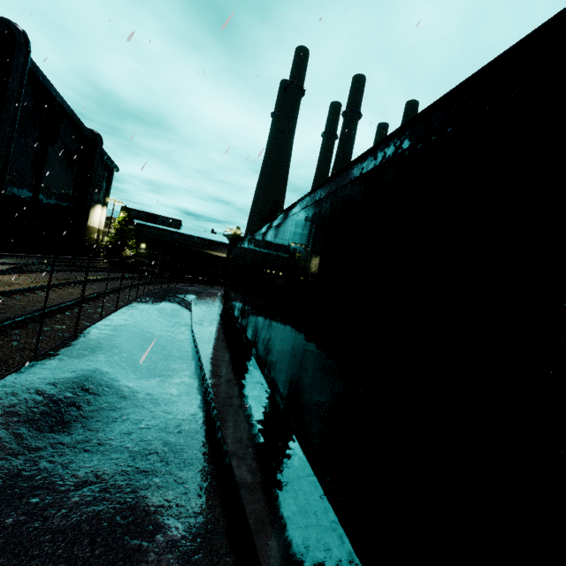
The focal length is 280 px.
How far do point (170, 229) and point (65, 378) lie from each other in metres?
52.3

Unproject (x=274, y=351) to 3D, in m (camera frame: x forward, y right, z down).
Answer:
(4.20, -0.12, 1.02)

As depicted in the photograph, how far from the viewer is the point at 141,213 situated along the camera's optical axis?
2133 inches

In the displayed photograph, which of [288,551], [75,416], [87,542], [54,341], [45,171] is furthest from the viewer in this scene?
[45,171]

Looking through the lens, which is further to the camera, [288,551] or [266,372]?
[266,372]

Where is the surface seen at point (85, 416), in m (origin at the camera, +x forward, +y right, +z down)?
(4.76, -3.32, 2.25)

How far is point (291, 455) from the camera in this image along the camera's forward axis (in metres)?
4.07

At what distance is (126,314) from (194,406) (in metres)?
7.32

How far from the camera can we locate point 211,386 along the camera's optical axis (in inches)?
231

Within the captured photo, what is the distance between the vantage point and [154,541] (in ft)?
9.57

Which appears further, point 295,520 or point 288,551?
point 295,520

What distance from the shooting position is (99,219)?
152 ft

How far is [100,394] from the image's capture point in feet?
17.6

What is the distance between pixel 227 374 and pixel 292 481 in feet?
11.5

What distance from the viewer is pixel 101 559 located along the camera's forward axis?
2.66m

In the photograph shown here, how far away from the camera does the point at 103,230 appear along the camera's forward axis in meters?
47.5

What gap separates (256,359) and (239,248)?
7.70 meters

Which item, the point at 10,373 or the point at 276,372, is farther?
the point at 10,373

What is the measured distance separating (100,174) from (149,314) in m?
41.5

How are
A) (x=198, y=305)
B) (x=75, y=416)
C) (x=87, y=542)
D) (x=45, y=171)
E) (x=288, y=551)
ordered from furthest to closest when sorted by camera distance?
(x=45, y=171) → (x=198, y=305) → (x=75, y=416) → (x=87, y=542) → (x=288, y=551)

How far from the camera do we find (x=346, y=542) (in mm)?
2814

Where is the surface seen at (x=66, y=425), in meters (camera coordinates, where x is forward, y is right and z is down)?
(4.44, -3.39, 2.24)

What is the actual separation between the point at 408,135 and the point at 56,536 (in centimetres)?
478
